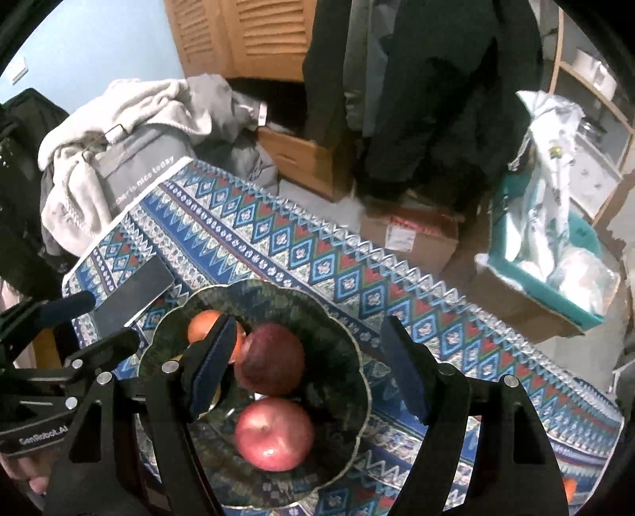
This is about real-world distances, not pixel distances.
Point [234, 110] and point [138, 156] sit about 36.4 centimeters from each other.
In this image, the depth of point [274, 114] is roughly 80.7 centimeters.
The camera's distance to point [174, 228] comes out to 36.7 centimeters.
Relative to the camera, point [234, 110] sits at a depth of 62.6 centimeters.
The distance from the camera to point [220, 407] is 22.6 centimeters.
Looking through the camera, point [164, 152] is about 42.7 centimeters away.
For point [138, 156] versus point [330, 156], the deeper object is point [330, 156].
